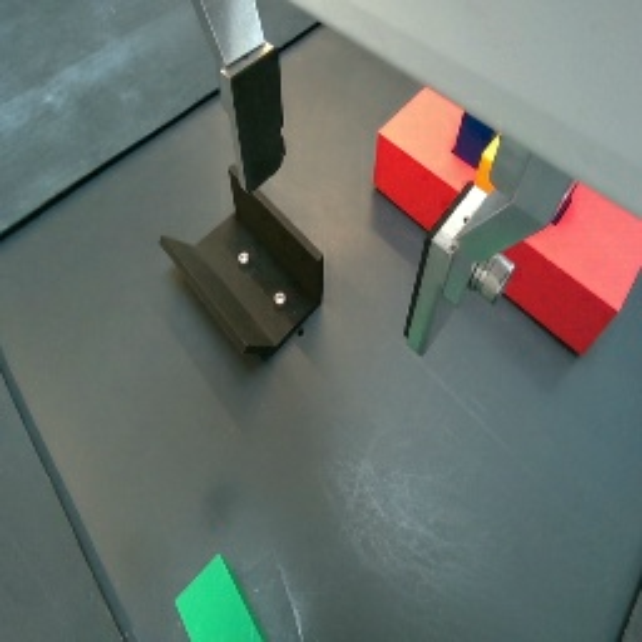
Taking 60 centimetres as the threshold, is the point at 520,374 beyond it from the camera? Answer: no
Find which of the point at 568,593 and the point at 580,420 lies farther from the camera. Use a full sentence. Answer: Between the point at 568,593 and the point at 580,420, the greater distance from the camera belongs to the point at 580,420.
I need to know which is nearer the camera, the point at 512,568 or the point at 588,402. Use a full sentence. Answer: Of the point at 588,402 and the point at 512,568, the one nearer the lens is the point at 512,568.
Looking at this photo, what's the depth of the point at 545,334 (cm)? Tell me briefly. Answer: The point at 545,334 sits 34.5 centimetres from the camera.
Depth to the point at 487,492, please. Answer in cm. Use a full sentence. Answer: From the lens, the point at 487,492 is about 28.8 centimetres away.
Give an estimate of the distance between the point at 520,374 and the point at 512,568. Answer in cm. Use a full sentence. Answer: The direct distance between the point at 520,374 and the point at 512,568 works out to 11.8 centimetres.
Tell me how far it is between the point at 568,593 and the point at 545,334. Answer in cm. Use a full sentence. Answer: Taking depth into account, the point at 568,593 and the point at 545,334 are 15.7 centimetres apart.
